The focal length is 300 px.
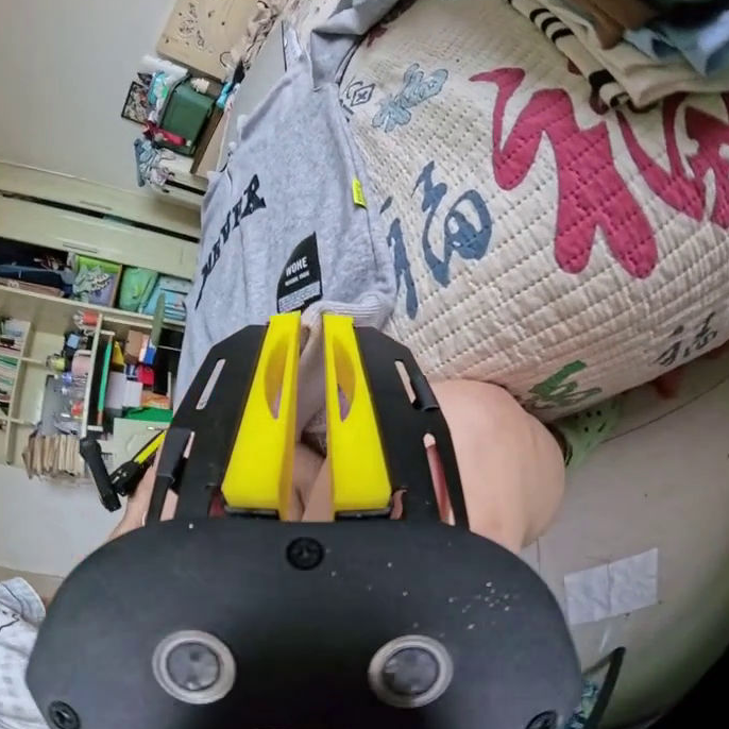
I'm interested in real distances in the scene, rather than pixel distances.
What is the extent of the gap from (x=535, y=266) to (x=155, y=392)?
311.5 centimetres

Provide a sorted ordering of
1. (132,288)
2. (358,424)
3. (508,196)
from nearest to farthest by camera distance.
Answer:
(358,424) → (508,196) → (132,288)

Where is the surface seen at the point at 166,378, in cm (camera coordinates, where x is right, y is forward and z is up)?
(-196.6, 259.5, -19.2)

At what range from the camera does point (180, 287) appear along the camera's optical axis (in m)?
2.562

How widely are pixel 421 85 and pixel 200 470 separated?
34.9 cm

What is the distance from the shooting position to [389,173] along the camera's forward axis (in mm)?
254

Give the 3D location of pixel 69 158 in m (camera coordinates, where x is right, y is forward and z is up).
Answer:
(-2.847, 1.530, 1.968)

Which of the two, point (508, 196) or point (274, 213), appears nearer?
point (508, 196)

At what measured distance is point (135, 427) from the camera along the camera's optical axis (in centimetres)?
195.3

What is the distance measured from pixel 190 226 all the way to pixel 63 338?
181.9cm

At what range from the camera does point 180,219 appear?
8.420 ft

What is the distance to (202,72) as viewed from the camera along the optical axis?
53.22 inches

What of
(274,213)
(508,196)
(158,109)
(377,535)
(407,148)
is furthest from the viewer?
(158,109)

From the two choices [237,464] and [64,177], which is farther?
[64,177]

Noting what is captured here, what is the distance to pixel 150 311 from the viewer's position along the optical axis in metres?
2.288

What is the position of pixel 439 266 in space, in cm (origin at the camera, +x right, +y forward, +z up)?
(5.5, 20.7, 6.9)

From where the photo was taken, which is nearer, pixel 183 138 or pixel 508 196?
pixel 508 196

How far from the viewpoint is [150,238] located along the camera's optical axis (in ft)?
7.615

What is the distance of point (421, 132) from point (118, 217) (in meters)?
3.299

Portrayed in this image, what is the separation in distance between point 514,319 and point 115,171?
11.892 ft

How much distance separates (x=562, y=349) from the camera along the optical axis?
19.1 centimetres

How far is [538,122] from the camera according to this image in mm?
144

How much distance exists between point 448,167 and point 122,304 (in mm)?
2961
